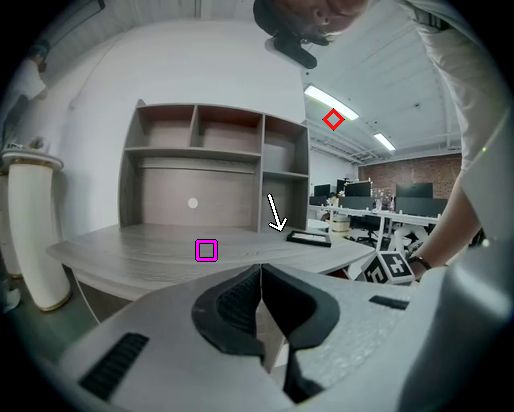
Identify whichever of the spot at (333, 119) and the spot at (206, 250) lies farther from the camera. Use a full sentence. Seen from the camera, of the spot at (333, 119) and the spot at (206, 250) the further one is the spot at (333, 119).
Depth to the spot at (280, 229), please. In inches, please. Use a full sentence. The image puts the spot at (280, 229) at a depth of 24.0 inches.
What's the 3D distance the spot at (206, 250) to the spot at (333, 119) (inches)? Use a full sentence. The estimated distance from the spot at (333, 119) to the spot at (206, 250) is 142.3 inches.
